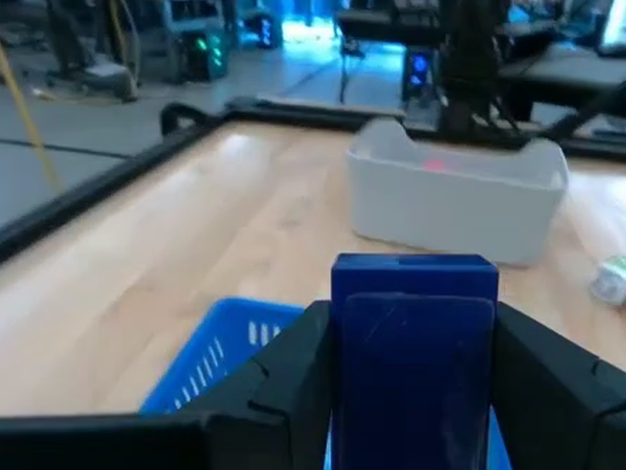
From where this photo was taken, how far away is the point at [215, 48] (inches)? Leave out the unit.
153.2
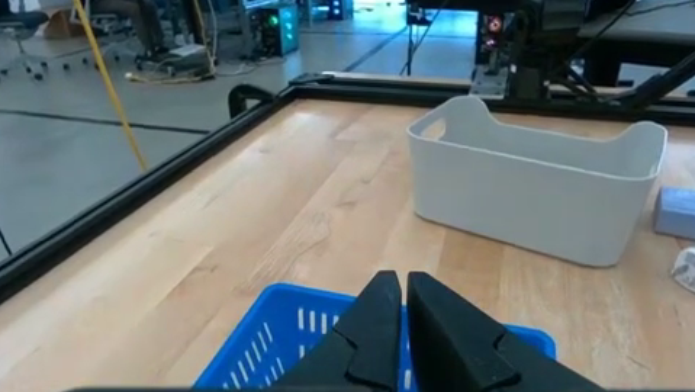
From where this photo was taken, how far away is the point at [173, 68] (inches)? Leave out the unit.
150.9
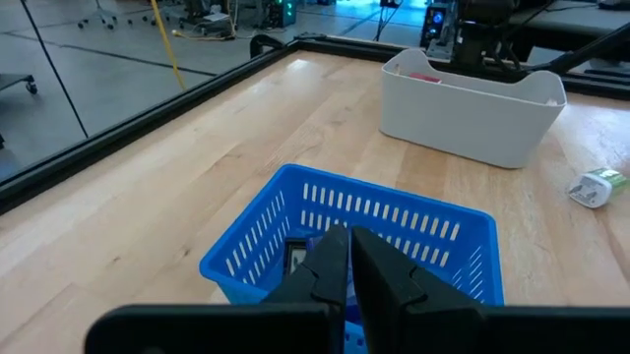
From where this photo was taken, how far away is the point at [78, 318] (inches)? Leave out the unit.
8.2
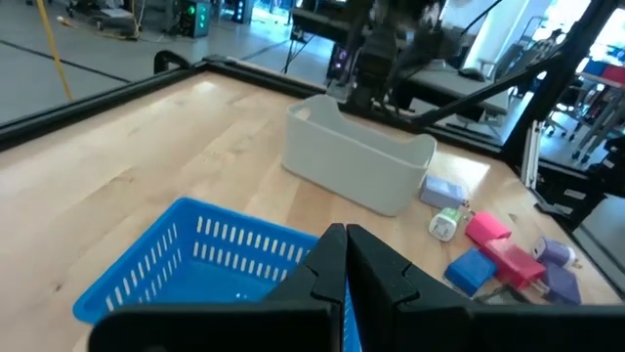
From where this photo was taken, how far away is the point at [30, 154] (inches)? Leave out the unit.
13.7
